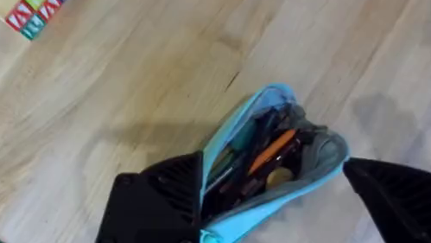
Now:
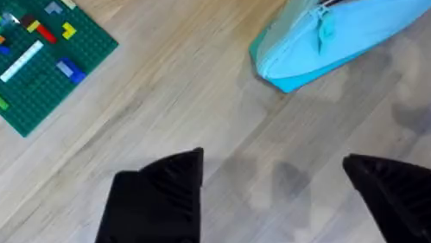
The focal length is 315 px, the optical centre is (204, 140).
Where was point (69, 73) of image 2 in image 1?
out of view
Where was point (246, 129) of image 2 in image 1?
out of view
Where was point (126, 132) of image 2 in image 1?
out of view
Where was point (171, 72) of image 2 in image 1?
out of view
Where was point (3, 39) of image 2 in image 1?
out of view
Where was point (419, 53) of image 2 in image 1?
[330, 197]
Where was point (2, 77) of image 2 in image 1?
out of view
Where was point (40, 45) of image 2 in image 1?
out of view
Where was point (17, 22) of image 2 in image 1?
out of view
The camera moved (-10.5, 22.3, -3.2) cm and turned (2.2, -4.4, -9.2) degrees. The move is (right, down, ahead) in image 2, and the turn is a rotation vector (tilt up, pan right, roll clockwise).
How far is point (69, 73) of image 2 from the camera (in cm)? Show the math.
Same point in image 1: out of view, so can't triangulate
Depth by eye ≈ 37.4 cm
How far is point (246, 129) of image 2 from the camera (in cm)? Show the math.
Same point in image 1: out of view, so can't triangulate
Depth by eye ≈ 38.4 cm
